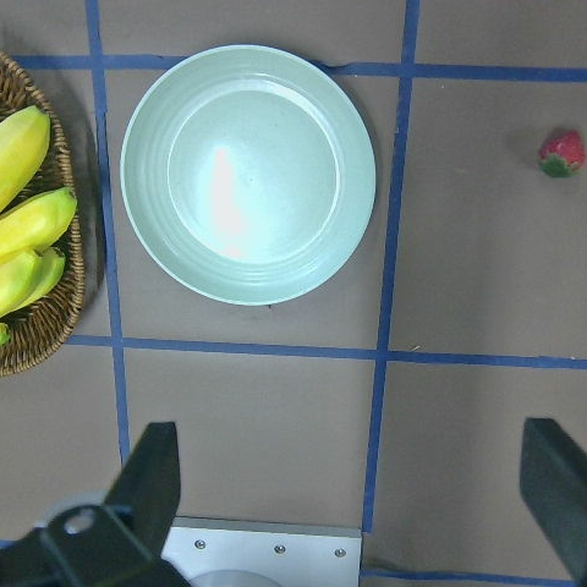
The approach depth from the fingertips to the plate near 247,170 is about 31.5 cm.
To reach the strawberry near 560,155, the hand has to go right.
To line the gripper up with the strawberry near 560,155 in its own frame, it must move 8.2 cm up.
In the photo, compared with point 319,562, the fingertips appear higher.
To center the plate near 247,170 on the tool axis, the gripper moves 6.7 cm left and 7.2 cm up.
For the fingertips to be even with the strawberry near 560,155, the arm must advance 28.7 cm.
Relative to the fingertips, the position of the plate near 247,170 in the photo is higher.
